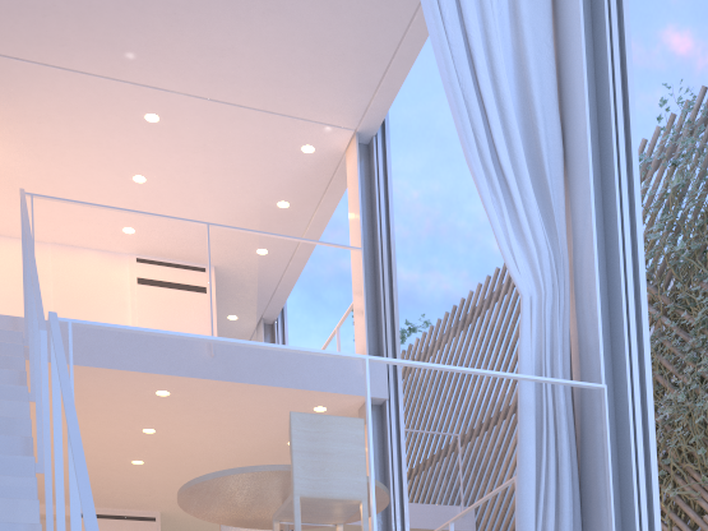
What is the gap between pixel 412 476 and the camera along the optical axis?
25.8ft

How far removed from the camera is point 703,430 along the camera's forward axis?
196 inches

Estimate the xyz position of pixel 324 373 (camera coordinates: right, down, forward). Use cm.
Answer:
(-13, 42, 471)

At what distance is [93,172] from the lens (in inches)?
218

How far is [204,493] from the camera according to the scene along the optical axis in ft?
9.89

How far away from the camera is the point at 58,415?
2.28 meters

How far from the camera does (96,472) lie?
5554 mm

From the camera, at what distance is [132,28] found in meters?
4.73

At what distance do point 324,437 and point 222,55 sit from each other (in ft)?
8.05

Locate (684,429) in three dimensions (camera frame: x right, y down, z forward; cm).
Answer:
(159, 70, 518)

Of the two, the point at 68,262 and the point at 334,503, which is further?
the point at 68,262

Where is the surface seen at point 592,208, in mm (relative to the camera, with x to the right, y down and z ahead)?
(635, -147, 3086)

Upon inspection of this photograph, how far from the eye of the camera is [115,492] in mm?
5851

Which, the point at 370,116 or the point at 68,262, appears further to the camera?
the point at 68,262

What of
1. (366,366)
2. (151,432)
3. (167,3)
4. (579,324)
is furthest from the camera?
(151,432)

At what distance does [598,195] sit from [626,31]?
0.45m

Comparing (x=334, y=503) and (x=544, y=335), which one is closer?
(x=334, y=503)

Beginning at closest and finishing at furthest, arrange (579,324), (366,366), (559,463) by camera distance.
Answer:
(366,366)
(559,463)
(579,324)

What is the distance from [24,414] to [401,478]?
5.54 feet

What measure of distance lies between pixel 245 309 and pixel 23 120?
186 centimetres

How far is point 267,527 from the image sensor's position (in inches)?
132

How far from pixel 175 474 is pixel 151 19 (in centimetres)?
203

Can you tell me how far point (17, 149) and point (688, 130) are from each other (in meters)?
3.04
